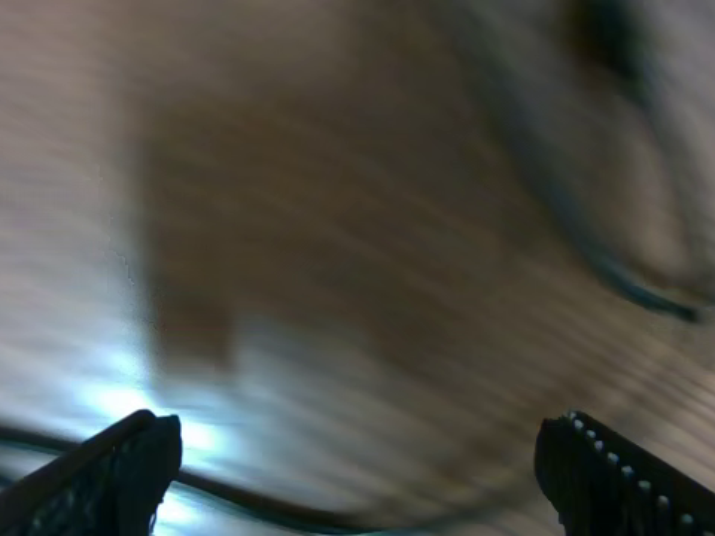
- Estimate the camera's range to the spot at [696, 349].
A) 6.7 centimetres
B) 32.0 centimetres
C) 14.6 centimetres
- C
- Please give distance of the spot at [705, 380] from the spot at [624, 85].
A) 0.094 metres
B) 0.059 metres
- A
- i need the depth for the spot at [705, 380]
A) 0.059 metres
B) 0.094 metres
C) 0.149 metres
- C
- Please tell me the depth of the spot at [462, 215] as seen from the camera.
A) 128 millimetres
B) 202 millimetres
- A
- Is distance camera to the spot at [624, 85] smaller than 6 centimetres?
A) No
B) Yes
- A
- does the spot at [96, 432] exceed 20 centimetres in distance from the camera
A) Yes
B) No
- B
